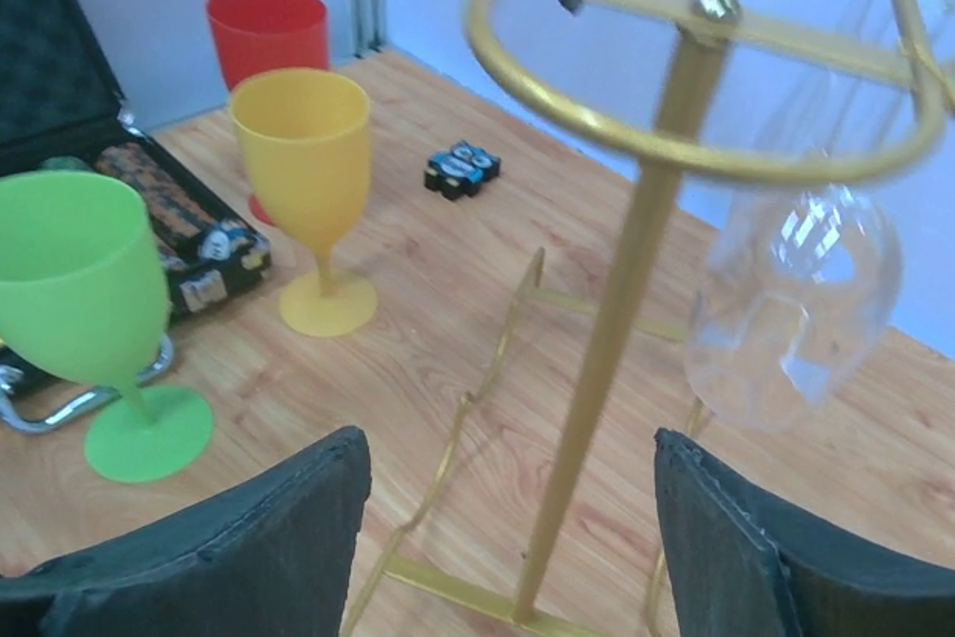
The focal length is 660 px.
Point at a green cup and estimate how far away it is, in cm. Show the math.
Pixel: (39, 239)
Edges: (2, 179), (203, 447)
Span in the image = √((203 - 2)² + (447 - 179)²) = 335 px
True span ≈ 18.2 cm
Distance from the camera = focal length × true span / span in the image = 660 × 18.2 / 335 = 35.9 cm
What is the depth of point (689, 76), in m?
0.12
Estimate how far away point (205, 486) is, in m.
0.40
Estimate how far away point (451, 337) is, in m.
0.51
